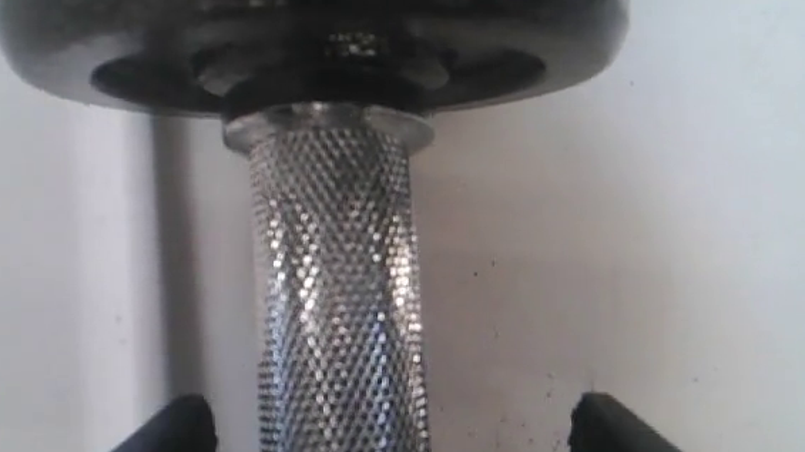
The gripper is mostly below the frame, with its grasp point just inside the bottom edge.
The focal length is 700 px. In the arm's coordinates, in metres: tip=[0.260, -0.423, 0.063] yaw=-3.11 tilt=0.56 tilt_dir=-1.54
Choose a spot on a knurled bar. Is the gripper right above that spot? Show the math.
Knurled bar: at (336, 377)
Where the gripper would land: (393, 444)
Offset right in the picture ≈ -0.008 m
Offset up in the picture ≈ 0.010 m
Picture right, in the arm's axes = (cos(yaw), sin(yaw)) = (cos(-3.11), sin(-3.11)) = (-1.000, -0.032)
Picture up, in the arm's axes = (-sin(yaw), cos(yaw)) = (0.032, -1.000)
Move = offset right × picture right + offset up × picture up = -0.008 × (-1.000, -0.032) + 0.010 × (0.032, -1.000) = (0.008, -0.010) m
New position = tip + move = (0.260, -0.423) + (0.008, -0.010) = (0.268, -0.433) m
Length of the move = √(0.008² + (-0.010)²) = 0.013 m
Lined up (within 0.02 m)? 0.013 < 0.02, so yes
